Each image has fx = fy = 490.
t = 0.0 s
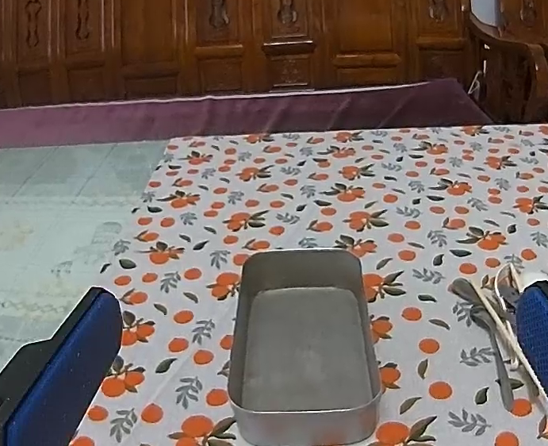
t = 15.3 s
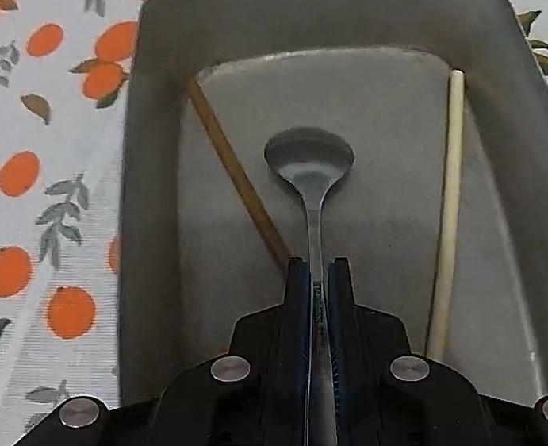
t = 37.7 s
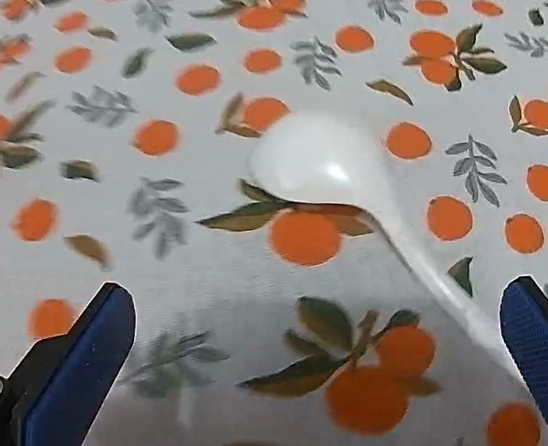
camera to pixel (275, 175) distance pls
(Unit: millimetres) 194 mm
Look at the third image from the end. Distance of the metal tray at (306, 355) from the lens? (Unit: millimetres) 468 mm
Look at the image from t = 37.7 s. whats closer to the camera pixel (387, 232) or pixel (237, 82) pixel (387, 232)
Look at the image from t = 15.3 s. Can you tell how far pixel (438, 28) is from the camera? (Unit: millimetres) 174 mm
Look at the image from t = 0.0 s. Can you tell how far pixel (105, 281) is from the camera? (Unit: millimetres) 584 mm
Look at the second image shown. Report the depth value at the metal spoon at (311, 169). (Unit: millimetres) 164 mm
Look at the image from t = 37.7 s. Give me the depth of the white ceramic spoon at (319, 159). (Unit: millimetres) 190 mm
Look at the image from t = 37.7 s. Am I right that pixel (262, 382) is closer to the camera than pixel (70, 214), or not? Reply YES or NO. YES
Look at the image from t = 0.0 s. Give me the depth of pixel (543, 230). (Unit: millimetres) 590 mm
